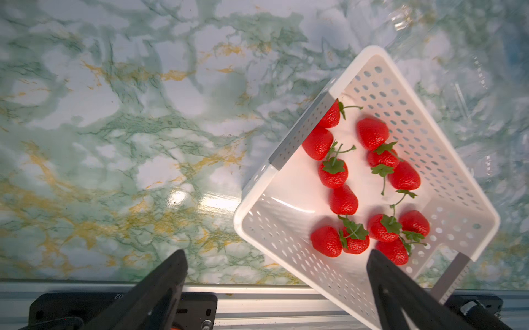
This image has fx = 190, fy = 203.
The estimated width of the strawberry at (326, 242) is 4.0 cm.
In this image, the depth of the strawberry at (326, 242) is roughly 26.3 cm.
